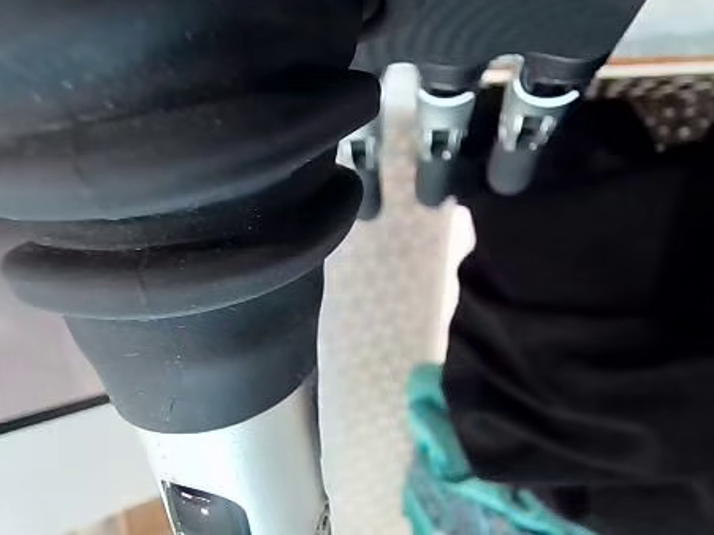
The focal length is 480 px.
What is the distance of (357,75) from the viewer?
5.7 cm

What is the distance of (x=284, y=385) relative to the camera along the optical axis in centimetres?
7.1

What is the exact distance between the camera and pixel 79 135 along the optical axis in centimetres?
4.3

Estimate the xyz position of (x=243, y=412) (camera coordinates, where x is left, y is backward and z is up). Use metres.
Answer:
(0.016, -0.070, -0.021)

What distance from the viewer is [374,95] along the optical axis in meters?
0.059

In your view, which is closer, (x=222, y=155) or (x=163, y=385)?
(x=222, y=155)

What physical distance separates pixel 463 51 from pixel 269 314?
6.7cm

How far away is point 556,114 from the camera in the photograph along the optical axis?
13.5 cm

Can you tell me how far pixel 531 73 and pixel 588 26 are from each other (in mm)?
31

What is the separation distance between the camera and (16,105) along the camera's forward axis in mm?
42

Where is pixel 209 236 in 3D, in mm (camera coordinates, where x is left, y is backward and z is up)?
(17, -54, 3)

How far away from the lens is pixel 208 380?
0.214ft

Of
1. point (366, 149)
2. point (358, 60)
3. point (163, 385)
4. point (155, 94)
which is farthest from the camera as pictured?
point (366, 149)

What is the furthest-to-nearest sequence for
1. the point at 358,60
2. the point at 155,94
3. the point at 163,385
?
the point at 358,60, the point at 163,385, the point at 155,94

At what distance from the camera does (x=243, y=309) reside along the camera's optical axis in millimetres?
60

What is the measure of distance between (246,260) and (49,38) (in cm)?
2.7

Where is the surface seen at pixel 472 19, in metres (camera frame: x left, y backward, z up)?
(-0.020, -0.080, 0.043)

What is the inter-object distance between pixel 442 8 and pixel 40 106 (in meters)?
0.061

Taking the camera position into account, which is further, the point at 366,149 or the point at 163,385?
the point at 366,149

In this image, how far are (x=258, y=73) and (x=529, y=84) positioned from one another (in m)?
0.100

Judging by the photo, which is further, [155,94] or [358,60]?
[358,60]

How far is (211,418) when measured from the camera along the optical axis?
6.9cm

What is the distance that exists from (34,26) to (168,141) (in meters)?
0.012
